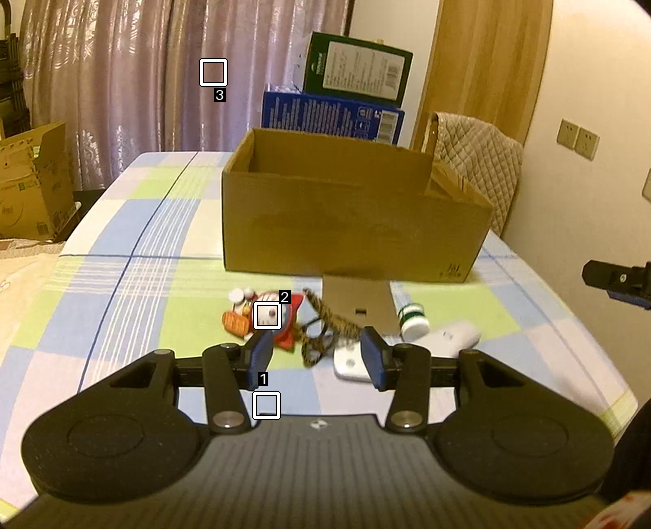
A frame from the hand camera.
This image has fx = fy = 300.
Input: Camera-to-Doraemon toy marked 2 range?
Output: 265 mm.
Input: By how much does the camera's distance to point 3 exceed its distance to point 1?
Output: 993 mm.
